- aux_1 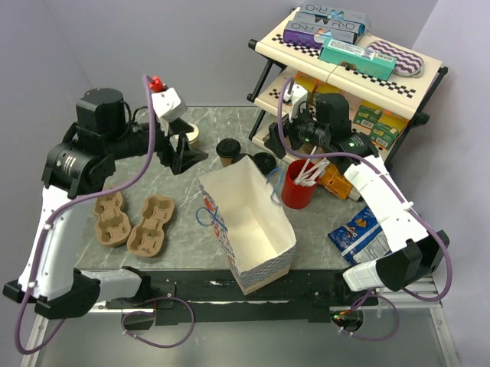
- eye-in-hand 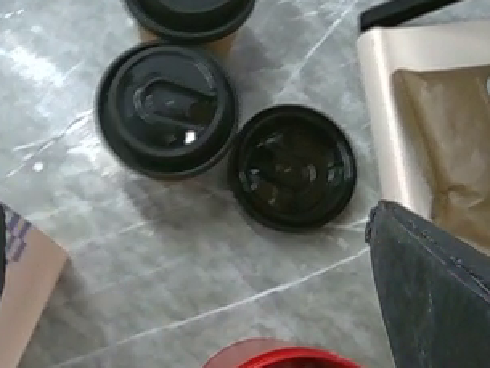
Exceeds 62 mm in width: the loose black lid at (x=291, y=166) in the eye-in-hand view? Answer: Yes
